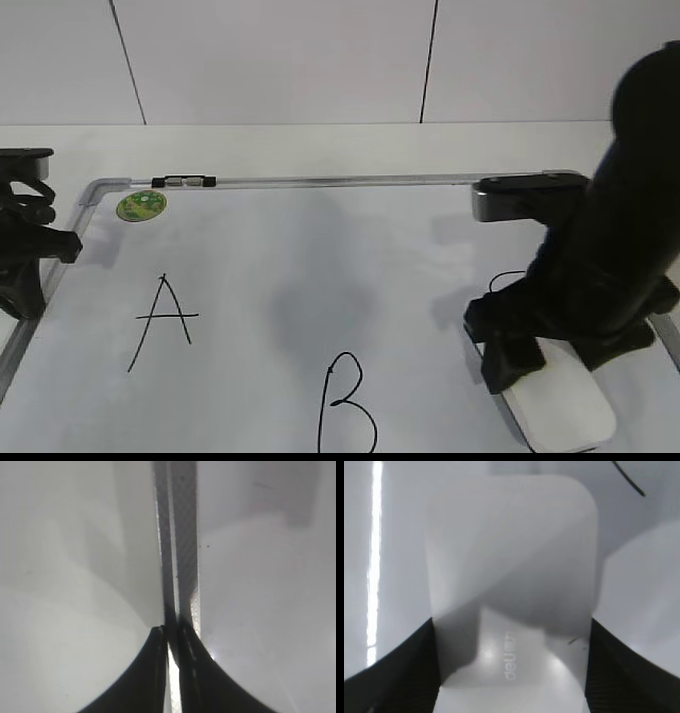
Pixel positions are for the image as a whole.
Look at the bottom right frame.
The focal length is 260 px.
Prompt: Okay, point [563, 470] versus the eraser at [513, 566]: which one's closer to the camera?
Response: The eraser at [513, 566].

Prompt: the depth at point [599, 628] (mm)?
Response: Around 101mm.

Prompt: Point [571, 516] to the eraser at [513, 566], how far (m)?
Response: Around 0.027m.

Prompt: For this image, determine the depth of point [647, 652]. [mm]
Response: Around 184mm.

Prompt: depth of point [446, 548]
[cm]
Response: Around 9.3cm.

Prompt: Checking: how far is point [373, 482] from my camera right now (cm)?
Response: Around 17.7cm.

